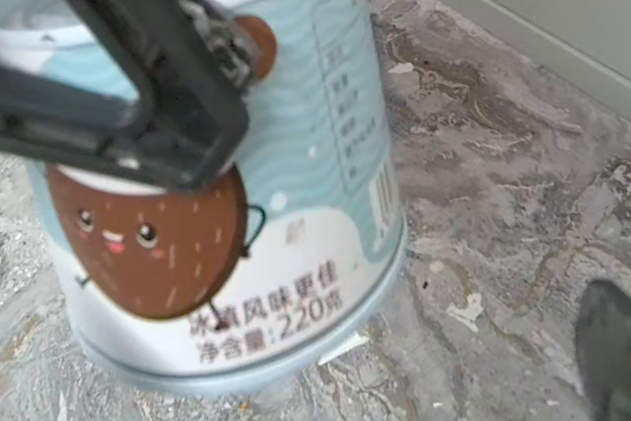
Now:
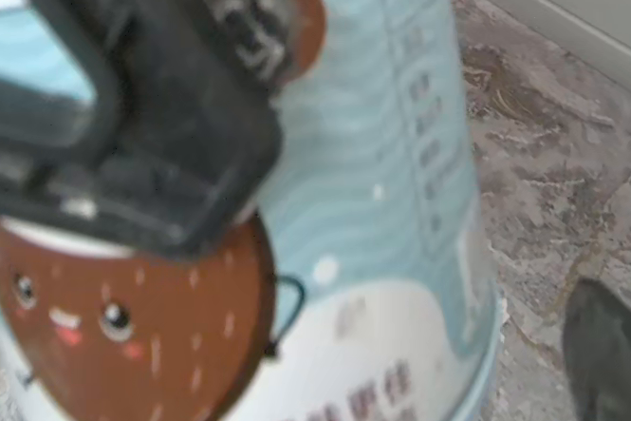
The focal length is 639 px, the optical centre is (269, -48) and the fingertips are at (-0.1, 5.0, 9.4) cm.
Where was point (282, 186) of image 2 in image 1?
[250, 148]
